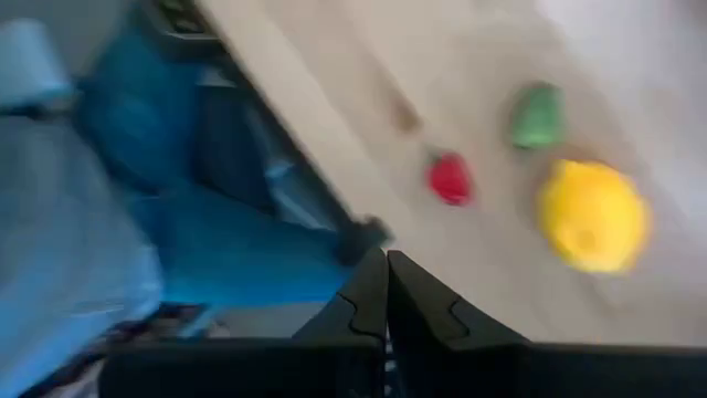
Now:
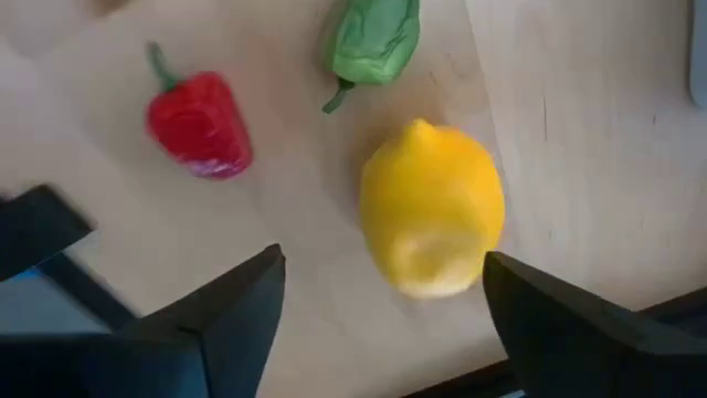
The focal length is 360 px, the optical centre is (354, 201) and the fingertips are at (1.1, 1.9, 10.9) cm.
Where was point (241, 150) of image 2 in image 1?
[469, 189]
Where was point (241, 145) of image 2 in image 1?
[469, 187]
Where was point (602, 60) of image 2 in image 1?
out of view
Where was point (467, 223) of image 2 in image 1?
[606, 222]
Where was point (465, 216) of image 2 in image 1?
[603, 217]
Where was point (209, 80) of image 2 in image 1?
[452, 156]
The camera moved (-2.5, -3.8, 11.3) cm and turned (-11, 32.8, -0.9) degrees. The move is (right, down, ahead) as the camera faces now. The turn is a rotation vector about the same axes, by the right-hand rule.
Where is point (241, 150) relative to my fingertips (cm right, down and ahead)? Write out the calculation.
Match in image 1: (469, 189)
Lens distortion: small
Without the rotation = (469, 189) rotated by (11, -32.8, 0.9) degrees = (257, 117)
Parallax in y = 117 - 150 = -33 px
Pixels from centre = 117 - 201 = -84 px
Depth = (focal length * move down - pixels from centre * move ahead) / parallax = (360 * (-3.8) - (-84) * 11.3) / (-33) = (-1368 - (-949.2)) / (-33) = -418.8 / (-33) = 12.7 cm
Right of the camera = (x - centre x) * depth / focal length = (241 - 354) * 12.7 / 360 = -4.0 cm
Down from the camera = (y - centre y) * depth / focal length = (150 - 201) * 12.7 / 360 = -1.8 cm
From the fingertips = (right, down, depth) - fingertips = (-4.0, -1.8, 12.7) - (1.1, 1.9, 10.9) = (-5.1, -3.7, 1.8) cm
If I closed now, would that point be between the fingertips? no
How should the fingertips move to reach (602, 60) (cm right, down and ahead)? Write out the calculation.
Match in image 1: out of view, so can't triangulate
Depth by eye ~ 13.2 cm
Right of the camera = (x - centre x) * depth / focal length = (602 - 354) * 13.2 / 360 = 9.1 cm
Down from the camera = (y - centre y) * depth / focal length = (60 - 201) * 13.2 / 360 = -5.2 cm
From the fingertips = (right, down, depth) - fingertips = (9.1, -5.2, 13.2) - (1.1, 1.9, 10.9) = (8.0, -7.1, 2.3) cm
If I closed now, would that point be between the fingertips? no
